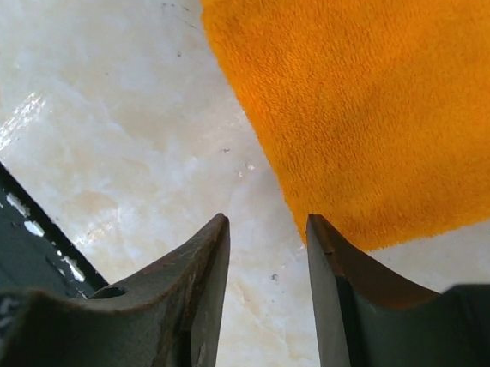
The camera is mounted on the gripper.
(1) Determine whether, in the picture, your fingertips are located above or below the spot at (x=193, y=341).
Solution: above
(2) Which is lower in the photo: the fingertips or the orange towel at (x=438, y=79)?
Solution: the fingertips
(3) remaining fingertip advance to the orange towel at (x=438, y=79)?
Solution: around 3.4 centimeters
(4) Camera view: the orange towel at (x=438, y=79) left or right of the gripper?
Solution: right
